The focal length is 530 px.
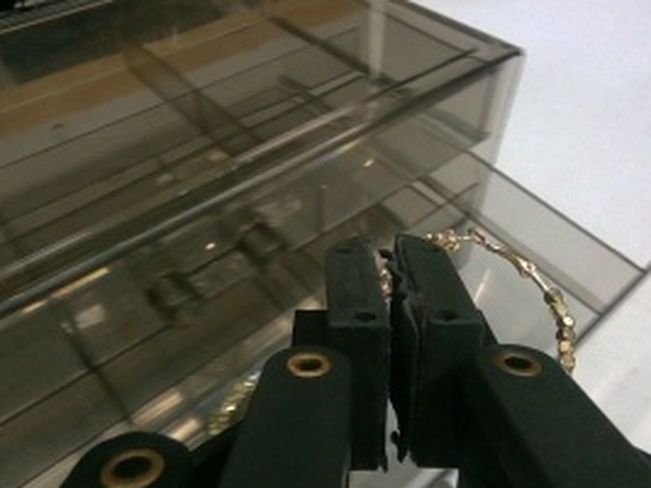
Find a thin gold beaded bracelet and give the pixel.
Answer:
(559, 313)

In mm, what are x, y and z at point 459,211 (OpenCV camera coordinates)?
(52, -13, 206)

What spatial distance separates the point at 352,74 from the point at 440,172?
0.066 meters

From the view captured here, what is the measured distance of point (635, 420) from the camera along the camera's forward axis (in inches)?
7.56

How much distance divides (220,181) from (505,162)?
8.41 inches

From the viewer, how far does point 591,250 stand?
0.819 ft

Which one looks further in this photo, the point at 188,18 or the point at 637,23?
the point at 637,23

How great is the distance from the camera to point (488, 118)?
182 millimetres

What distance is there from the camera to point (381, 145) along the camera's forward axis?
0.151 meters

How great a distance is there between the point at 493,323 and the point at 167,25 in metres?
0.181

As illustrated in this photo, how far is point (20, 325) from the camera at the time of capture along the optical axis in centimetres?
10.8

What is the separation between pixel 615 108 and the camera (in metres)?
0.332

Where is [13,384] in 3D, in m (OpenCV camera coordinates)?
(-0.070, 0.031, 0.117)

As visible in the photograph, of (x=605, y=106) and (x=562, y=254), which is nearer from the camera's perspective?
(x=562, y=254)

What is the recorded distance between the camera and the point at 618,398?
7.80 inches

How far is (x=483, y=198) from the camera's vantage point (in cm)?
21.0

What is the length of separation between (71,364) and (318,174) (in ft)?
0.250
